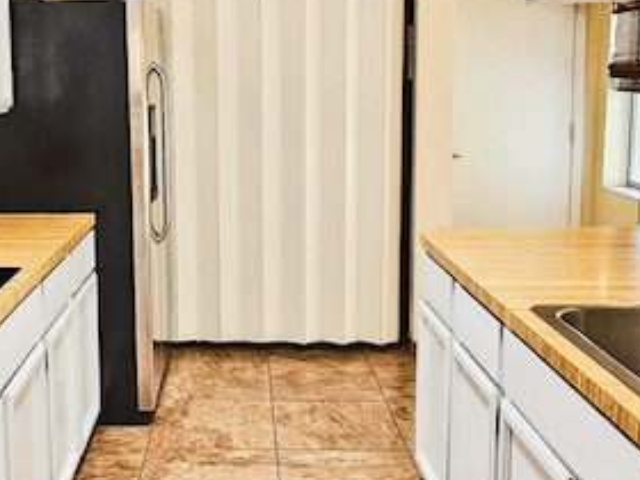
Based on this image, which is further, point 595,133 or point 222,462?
point 595,133

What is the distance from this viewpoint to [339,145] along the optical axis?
451 cm

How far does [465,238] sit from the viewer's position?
2967mm

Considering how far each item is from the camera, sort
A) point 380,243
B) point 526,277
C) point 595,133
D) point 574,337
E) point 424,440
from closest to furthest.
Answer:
point 574,337
point 526,277
point 424,440
point 380,243
point 595,133

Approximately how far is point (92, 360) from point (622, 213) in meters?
3.19

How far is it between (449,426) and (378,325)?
6.52ft

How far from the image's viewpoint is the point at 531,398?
1.99 m

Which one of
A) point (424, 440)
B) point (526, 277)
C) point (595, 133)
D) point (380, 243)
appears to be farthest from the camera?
point (595, 133)

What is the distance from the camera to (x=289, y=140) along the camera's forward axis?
14.8 feet

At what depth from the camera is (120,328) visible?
357 cm

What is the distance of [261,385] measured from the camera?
13.8ft

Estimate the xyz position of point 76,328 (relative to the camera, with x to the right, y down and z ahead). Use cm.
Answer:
(-84, 31, 306)

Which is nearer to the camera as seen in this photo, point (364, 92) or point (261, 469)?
point (261, 469)

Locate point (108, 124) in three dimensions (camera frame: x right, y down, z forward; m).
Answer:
(-0.80, -0.44, 3.35)

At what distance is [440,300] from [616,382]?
1.22 m

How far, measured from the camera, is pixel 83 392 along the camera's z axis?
3209mm

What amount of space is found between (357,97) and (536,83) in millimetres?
1672

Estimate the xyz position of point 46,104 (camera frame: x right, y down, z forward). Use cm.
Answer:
(-104, -52, 333)

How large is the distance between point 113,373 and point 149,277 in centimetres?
42

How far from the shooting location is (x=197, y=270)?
459 centimetres

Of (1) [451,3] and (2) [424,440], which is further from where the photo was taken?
(1) [451,3]

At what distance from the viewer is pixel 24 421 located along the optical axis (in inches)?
91.6

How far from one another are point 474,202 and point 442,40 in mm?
1644
